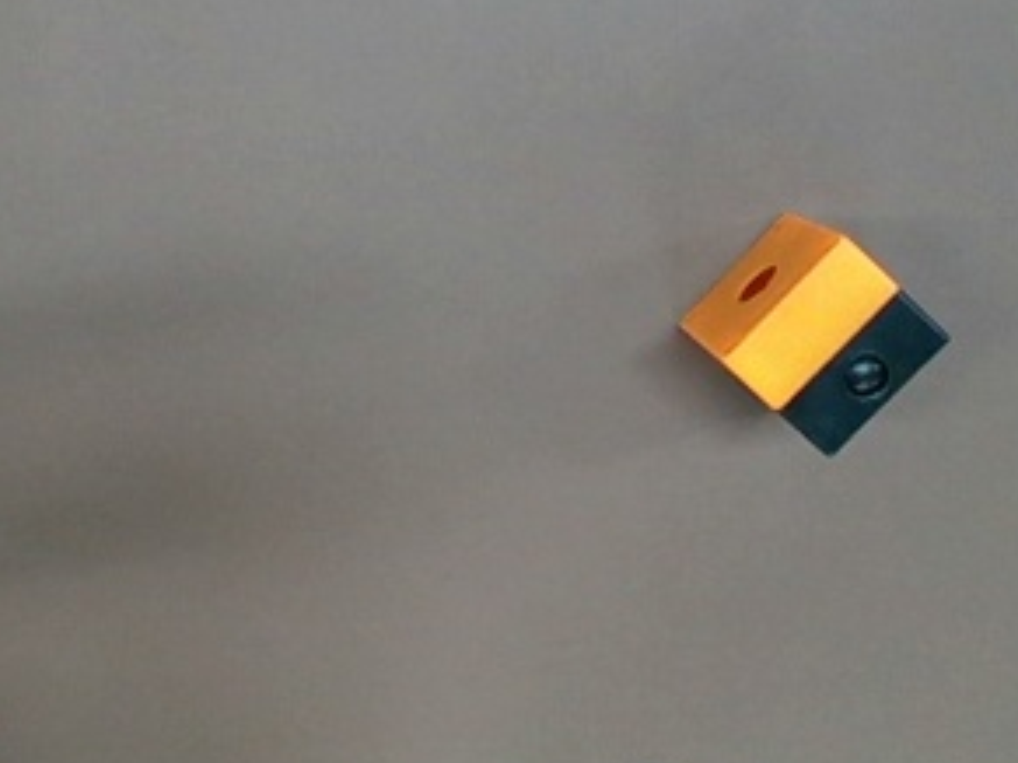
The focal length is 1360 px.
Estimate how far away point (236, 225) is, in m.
0.622
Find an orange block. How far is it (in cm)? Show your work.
Position in the image: (795, 302)
Endpoints: (729, 366), (852, 242)
Span in pixels = √((852 − 729)² + (366 − 242)²) = 175 px
Actual span ≈ 7.0 cm
Distance = focal length × actual span ÷ span in pixels = 1360 × 7.0 ÷ 175 = 54.4 cm
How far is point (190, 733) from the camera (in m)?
0.676
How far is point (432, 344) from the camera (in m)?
0.632
